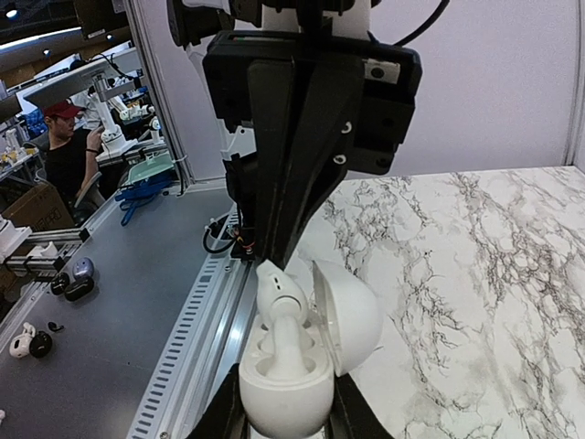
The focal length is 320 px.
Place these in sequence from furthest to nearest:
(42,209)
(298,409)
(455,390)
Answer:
(42,209) → (455,390) → (298,409)

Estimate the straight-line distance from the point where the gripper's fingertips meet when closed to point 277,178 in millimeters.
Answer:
67

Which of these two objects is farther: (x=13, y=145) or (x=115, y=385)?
(x=13, y=145)

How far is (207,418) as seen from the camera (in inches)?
2.47

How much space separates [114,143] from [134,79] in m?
0.520

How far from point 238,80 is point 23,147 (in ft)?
10.161

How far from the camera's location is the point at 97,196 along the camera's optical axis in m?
1.425

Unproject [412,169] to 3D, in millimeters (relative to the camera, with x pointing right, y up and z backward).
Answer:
(299, 112, -690)

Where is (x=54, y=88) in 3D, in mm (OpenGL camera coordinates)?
(-637, 358, -661)

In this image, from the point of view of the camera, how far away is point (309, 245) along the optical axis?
50.8 cm

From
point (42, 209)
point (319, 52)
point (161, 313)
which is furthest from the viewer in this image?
point (42, 209)

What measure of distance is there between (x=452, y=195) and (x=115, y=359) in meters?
0.634

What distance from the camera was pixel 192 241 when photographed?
1.903 ft

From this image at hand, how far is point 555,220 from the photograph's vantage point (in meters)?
0.418

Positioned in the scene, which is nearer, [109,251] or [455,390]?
[455,390]

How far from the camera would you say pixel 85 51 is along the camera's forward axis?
3732 mm

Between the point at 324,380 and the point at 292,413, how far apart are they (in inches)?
0.43

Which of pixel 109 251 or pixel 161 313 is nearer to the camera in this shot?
pixel 161 313

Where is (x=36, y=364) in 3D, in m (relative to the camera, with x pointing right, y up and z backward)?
(-0.407, -0.240, -0.365)

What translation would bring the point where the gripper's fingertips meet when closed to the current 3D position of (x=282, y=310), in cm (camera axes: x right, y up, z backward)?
(-0.2, 2.2, -0.4)

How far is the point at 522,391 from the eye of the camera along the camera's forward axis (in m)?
0.230

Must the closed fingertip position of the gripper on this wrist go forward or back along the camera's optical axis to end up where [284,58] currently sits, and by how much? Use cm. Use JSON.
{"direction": "forward", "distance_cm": 2.6}

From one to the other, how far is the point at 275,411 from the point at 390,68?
13.8cm

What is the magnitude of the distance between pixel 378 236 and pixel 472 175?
0.298 metres

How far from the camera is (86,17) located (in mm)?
609

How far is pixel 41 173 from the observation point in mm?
1384

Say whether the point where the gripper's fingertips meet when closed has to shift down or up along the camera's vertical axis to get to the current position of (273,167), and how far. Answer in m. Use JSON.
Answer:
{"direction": "up", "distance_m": 0.069}
